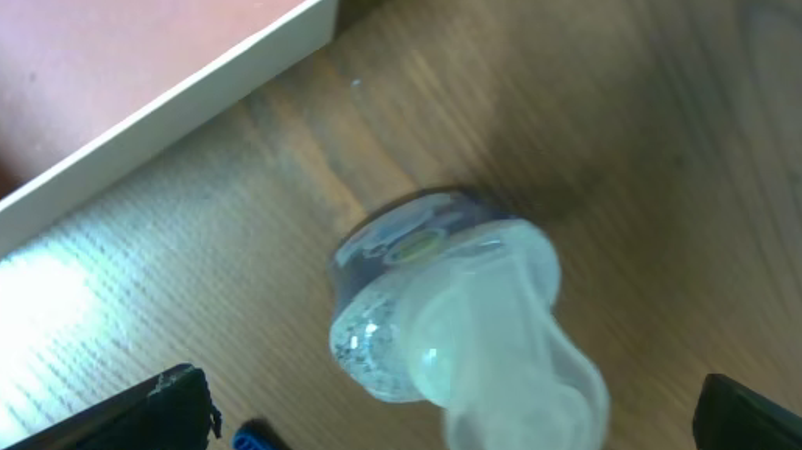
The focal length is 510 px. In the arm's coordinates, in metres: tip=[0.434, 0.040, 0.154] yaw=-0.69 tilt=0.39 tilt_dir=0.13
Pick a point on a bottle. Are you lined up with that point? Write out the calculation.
Bottle: pixel (447, 338)
Spot straight below the gripper: (405, 340)
Error right in the picture: about 0.008 m
Error up in the picture: about 0.003 m
Picture right, in the arm's axes = (cos(yaw), sin(yaw)) = (cos(-0.69), sin(-0.69)) = (0.771, -0.637)
Picture up, in the arm's axes = (-sin(yaw), cos(yaw)) = (0.637, 0.771)
Move = error right * picture right + error up * picture up = 0.008 * (0.771, -0.637) + 0.003 * (0.637, 0.771) = (0.008, -0.003) m
Goal = tip + move = (0.434, 0.040) + (0.008, -0.003) = (0.442, 0.037) m
Distance to move = sqrt(0.008^2 + (-0.003)^2) = 0.009 m
Lined up (within 0.02 m)? 0.009 < 0.02, so yes
